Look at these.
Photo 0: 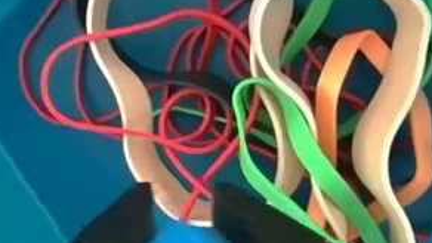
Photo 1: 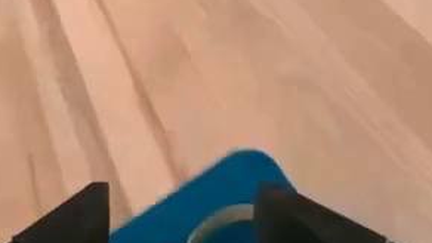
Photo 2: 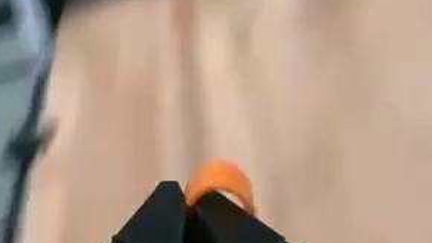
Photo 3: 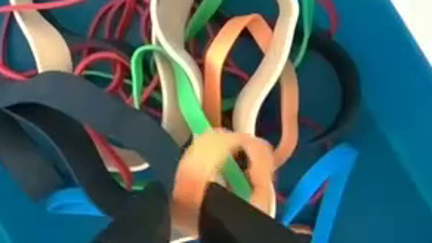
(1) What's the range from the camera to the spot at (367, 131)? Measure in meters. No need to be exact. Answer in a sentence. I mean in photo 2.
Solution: The spot at (367, 131) lies at roughly 0.38 meters from the camera.
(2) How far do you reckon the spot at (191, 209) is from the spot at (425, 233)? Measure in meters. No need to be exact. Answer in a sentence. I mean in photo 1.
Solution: As the crow flies, the spot at (191, 209) to the spot at (425, 233) is 0.13 meters.
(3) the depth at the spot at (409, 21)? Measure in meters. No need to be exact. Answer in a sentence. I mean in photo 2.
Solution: The spot at (409, 21) appears at a camera distance of 0.44 meters.
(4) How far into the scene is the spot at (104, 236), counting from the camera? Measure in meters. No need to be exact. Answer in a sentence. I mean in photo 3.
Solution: Looking through the camera, the spot at (104, 236) is about 0.07 meters away.
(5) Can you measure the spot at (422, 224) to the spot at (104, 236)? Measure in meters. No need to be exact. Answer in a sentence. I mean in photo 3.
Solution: Measured in 3D, the distance from the spot at (422, 224) to the spot at (104, 236) is 0.15 meters.
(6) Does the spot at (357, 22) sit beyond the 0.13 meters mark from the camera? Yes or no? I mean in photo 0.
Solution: yes
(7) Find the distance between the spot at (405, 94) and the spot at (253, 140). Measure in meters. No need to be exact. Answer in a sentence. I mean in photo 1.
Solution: The distance of the spot at (405, 94) from the spot at (253, 140) is about 0.10 meters.
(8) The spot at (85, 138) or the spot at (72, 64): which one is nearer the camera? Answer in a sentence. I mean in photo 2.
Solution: Of the spot at (85, 138) and the spot at (72, 64), nearest the camera position is the spot at (85, 138).
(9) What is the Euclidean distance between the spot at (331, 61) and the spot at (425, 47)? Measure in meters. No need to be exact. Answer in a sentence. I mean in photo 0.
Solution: As the crow flies, the spot at (331, 61) to the spot at (425, 47) is 0.02 meters.
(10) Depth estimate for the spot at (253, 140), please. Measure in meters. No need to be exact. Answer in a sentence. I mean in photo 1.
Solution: Relative to the camera, the spot at (253, 140) sits at a depth of 0.35 meters.
